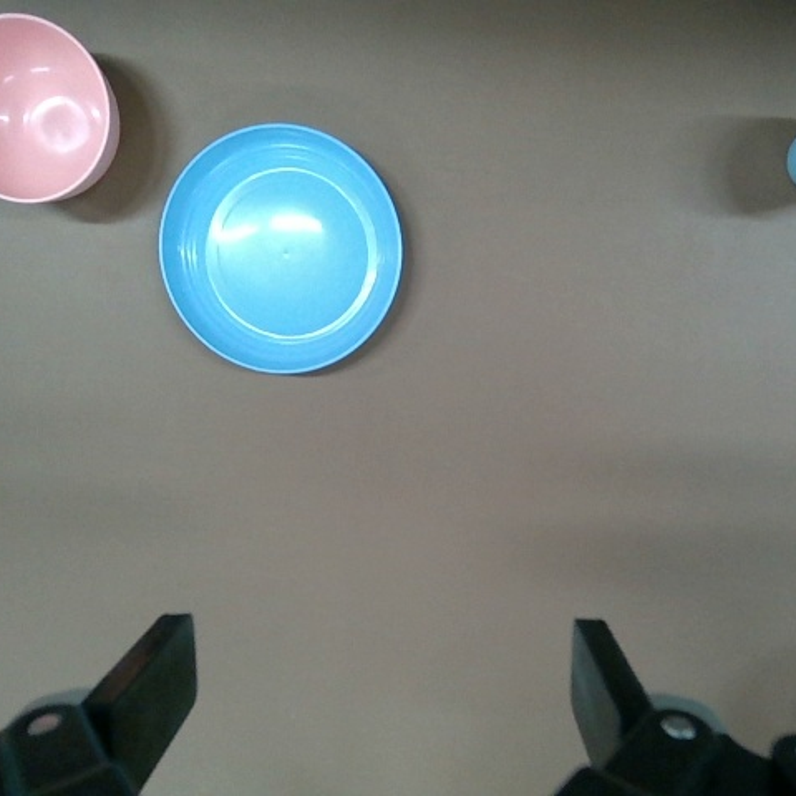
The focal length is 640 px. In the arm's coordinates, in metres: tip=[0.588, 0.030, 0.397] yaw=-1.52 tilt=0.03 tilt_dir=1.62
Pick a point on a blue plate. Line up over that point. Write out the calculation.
Blue plate: at (279, 236)
Going straight down, the gripper lands at: (431, 416)
Offset right in the image ~ -0.123 m
Offset up in the image ~ 0.153 m
Image right, in the arm's axes = (cos(yaw), sin(yaw)) = (cos(-1.52), sin(-1.52)) = (0.051, -0.999)
Image up, in the arm's axes = (-sin(yaw), cos(yaw)) = (0.999, 0.051)
Move = offset right * image right + offset up * image up = -0.123 * (0.051, -0.999) + 0.153 * (0.999, 0.051) = (0.147, 0.131) m
Goal = tip + move = (0.588, 0.030) + (0.147, 0.131) = (0.735, 0.161) m
Length of the move = sqrt(0.147**2 + 0.131**2) = 0.197 m
Lined up already (within 0.02 m)? 0.197 >= 0.02, so no
